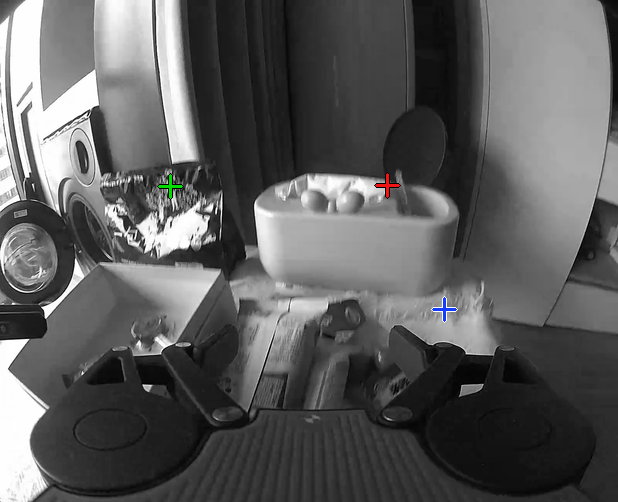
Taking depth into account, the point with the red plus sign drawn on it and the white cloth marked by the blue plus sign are 15.7 cm apart.
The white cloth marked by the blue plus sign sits 29.8 cm from the camera.
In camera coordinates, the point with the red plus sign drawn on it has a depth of 32.0 cm.
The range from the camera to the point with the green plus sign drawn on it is 33.5 cm.
